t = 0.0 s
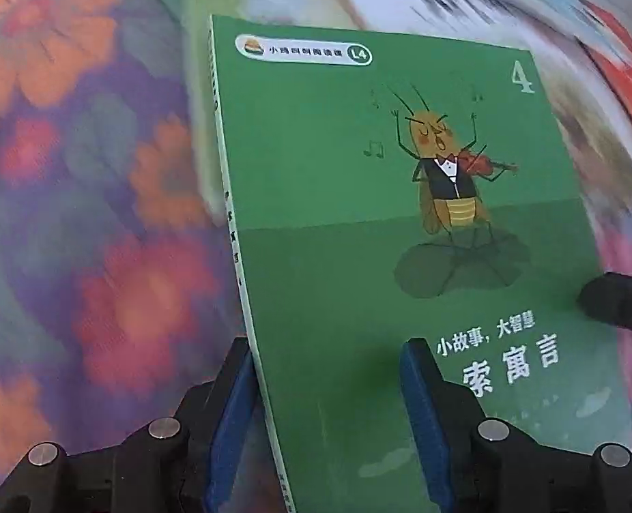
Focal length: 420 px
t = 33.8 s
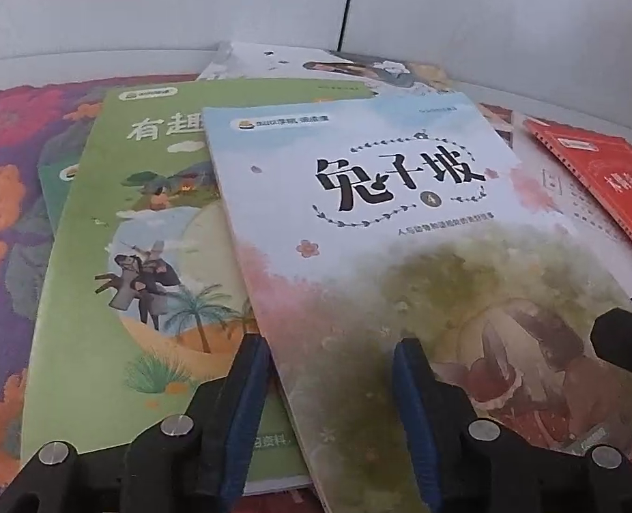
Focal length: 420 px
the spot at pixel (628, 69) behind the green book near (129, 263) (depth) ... 22.5 centimeters.
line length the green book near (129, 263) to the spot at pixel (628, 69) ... 55.5 centimeters.
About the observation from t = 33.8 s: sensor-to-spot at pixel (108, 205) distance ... 16.2 centimeters.
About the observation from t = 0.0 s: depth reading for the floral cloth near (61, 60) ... 13.7 centimeters.
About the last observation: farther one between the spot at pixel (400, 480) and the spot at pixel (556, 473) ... The spot at pixel (400, 480).
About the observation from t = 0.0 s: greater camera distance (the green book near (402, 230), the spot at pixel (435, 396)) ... The green book near (402, 230).
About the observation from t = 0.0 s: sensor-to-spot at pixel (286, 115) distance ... 13.6 centimeters.
